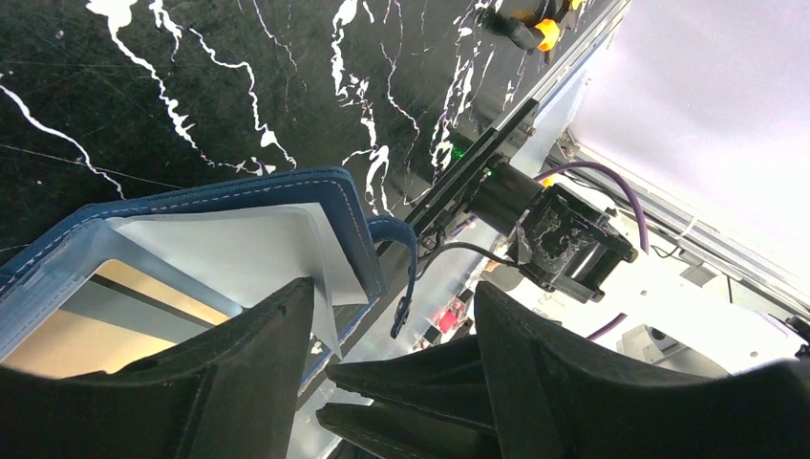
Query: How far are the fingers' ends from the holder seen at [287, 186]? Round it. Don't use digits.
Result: Five centimetres.
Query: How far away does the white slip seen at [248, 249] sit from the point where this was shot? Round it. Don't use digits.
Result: Fourteen centimetres.
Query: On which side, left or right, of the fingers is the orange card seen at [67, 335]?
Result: Left.
